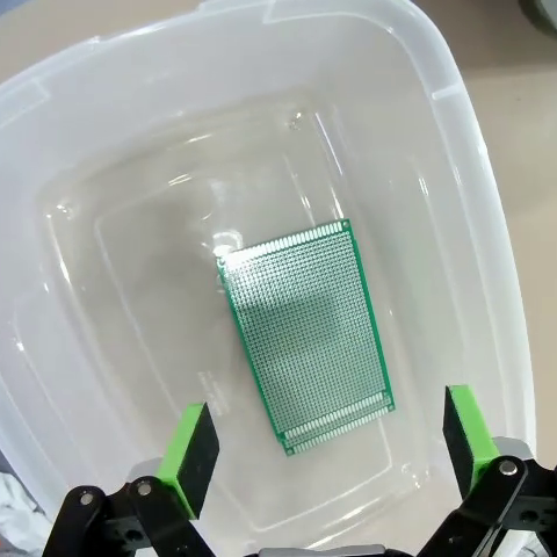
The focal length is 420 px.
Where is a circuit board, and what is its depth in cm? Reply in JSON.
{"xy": [308, 334], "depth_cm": 25.2}
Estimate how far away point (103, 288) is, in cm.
21.2
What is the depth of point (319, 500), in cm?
27.7
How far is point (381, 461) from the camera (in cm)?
28.7
